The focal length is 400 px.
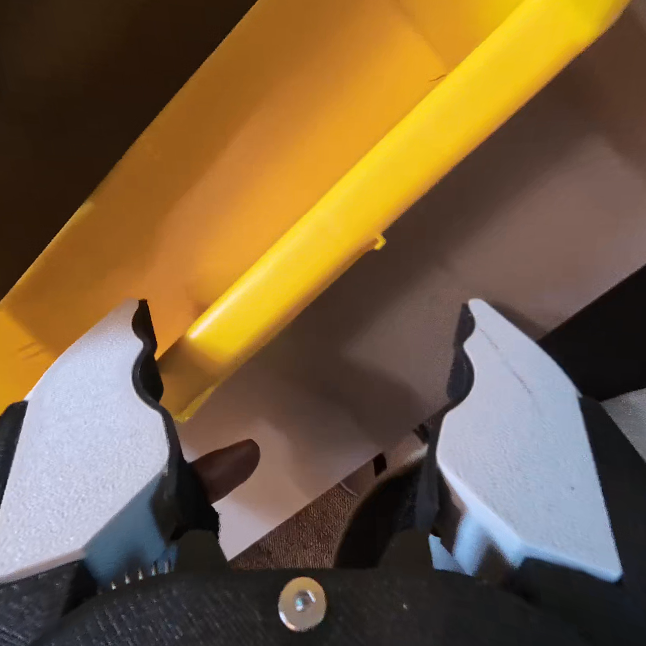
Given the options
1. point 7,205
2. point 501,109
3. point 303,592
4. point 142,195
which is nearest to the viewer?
point 303,592

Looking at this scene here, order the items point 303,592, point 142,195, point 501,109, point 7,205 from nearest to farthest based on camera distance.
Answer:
point 303,592 → point 501,109 → point 7,205 → point 142,195

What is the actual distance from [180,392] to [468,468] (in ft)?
0.26

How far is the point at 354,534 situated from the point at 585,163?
180 millimetres

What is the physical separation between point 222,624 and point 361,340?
0.393ft

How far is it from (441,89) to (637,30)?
88mm

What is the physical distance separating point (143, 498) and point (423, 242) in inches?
4.84

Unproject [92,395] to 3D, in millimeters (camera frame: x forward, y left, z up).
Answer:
(83, 49, -15)

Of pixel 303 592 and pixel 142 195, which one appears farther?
pixel 142 195

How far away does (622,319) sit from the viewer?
7.25 inches

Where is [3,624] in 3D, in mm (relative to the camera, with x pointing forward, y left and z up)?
(49, 40, -38)

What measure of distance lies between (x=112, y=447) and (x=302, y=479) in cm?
11.7

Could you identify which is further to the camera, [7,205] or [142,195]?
[142,195]

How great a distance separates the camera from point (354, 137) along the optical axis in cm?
14.2

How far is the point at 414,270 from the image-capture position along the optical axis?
0.15 m

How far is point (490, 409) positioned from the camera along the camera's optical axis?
3.26 inches

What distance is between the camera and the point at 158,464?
70 mm

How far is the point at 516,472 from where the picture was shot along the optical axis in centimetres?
7.1

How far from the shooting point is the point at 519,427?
0.08 meters

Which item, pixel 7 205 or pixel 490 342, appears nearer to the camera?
pixel 490 342

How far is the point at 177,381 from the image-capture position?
0.368ft

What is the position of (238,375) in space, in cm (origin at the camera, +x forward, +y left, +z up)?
(16.7, 3.6, -2.2)

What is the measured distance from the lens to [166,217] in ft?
0.49
